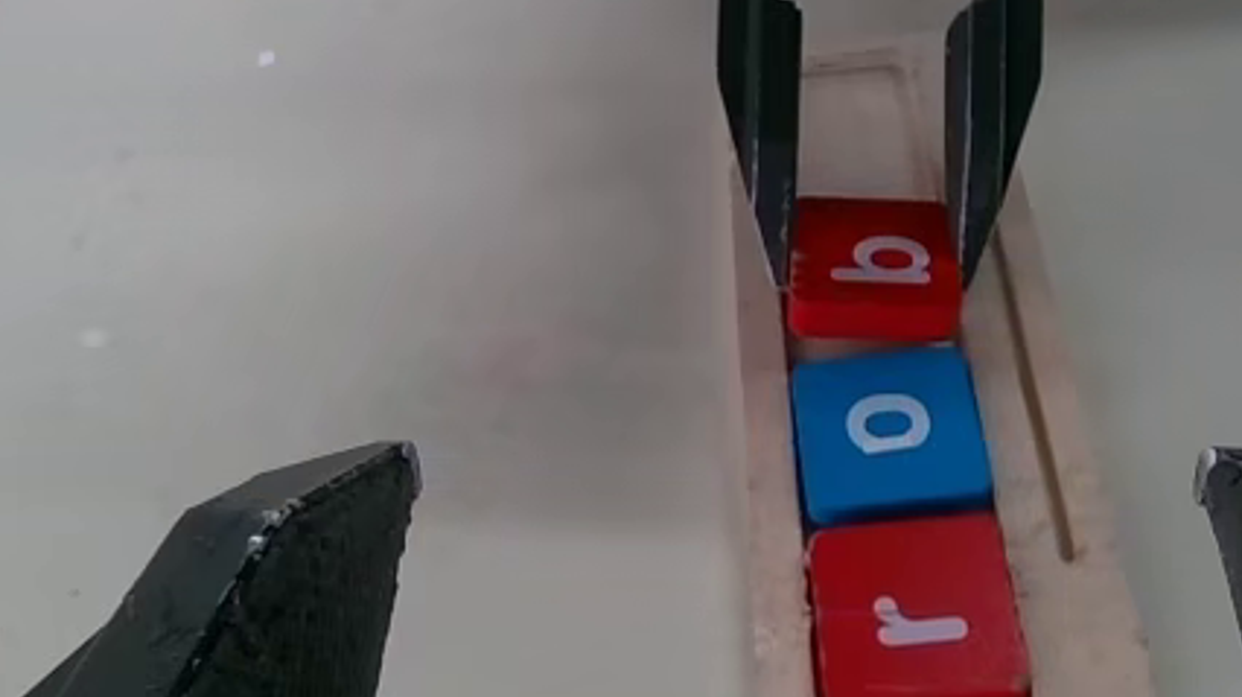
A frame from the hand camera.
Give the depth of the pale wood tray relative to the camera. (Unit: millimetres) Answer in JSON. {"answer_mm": 245}
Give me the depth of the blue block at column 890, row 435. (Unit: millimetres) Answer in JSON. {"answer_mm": 191}
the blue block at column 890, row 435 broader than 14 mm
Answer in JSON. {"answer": true}
